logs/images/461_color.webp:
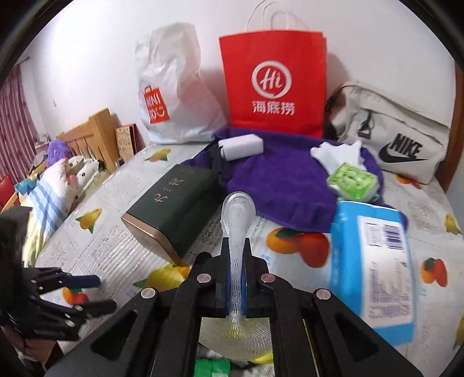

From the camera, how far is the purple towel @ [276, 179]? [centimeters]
29.8
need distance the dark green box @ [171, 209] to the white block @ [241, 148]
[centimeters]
19.9
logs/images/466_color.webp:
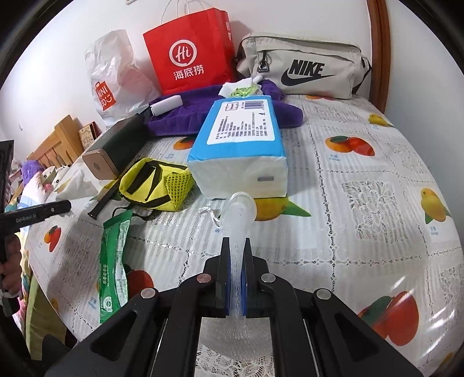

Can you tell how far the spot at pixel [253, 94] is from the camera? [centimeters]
28.2
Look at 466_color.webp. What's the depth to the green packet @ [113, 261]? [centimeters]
14.0
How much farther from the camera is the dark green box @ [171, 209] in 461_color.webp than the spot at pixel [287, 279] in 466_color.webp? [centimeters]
6.6
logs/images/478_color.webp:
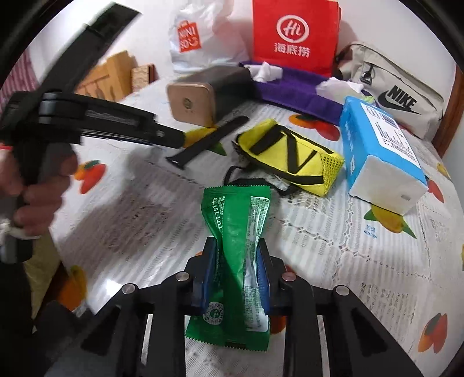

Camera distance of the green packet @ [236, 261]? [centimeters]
10.5
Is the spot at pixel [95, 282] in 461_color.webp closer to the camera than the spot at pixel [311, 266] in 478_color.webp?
no
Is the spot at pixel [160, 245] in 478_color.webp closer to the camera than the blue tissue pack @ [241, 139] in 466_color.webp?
yes
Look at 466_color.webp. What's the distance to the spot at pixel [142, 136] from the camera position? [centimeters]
30.8
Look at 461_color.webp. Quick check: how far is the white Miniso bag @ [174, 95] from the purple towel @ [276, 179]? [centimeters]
28.7
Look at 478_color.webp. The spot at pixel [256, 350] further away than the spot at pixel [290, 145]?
no
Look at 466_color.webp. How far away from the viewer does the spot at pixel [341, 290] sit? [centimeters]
10.7
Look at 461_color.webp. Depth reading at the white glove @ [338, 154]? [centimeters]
27.4
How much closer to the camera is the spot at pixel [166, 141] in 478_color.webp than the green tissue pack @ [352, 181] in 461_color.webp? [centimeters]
6.8
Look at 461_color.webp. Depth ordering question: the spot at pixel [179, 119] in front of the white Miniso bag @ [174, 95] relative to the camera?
no
